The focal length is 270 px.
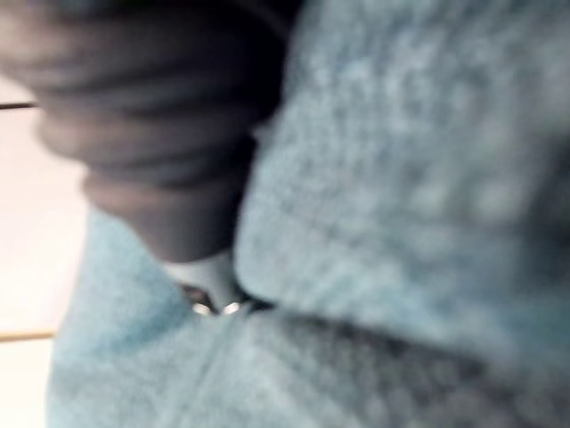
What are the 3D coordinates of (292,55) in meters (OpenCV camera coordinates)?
(0.004, -0.044, 0.069)

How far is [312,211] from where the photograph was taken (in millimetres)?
56

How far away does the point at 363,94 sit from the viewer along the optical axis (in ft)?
0.185

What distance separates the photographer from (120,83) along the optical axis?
6.4cm

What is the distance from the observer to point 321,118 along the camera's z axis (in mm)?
73

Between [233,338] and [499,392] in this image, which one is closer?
[499,392]

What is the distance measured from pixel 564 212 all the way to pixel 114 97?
4.64 inches

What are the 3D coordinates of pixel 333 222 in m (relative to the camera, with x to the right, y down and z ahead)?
(0.010, 0.000, 0.050)

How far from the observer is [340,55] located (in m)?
0.064

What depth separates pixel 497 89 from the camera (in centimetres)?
3.4

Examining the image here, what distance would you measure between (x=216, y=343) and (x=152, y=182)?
61 mm

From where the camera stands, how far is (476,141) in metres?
0.064

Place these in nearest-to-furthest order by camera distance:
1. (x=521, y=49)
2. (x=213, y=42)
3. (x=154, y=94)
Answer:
(x=521, y=49) → (x=213, y=42) → (x=154, y=94)

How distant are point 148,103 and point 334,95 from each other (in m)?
0.055

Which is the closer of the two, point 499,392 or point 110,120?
point 499,392

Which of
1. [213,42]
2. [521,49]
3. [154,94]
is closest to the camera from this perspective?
[521,49]

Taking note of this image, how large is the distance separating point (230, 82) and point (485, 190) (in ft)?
0.249

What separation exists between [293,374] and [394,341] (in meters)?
0.027

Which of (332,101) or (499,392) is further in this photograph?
(332,101)

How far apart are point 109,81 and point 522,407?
0.090 metres

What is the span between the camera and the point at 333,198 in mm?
51

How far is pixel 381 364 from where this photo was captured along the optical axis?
37 millimetres

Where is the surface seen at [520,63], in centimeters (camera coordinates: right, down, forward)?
(2.8, -1.9, 3.0)
